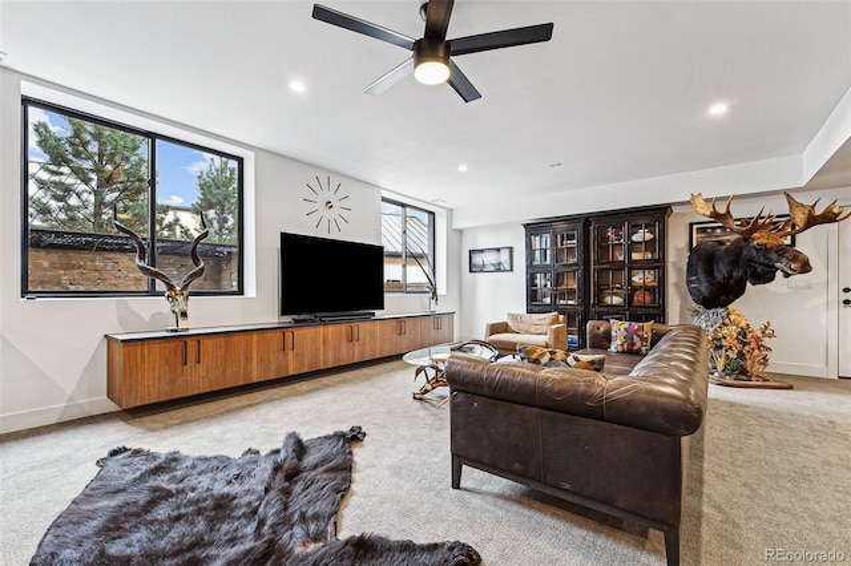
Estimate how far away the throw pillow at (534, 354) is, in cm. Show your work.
Opposite edges: (518, 351), (550, 357)
Actual size ≈ 19.6 cm
Size in the image = sqrt((550 - 518)^2 + (357 - 351)^2) = 33 px
Focal length ≈ 370 px
Depth = focal length * actual size / size in the image = 370 * 19.6 / 33 = 219.8 cm
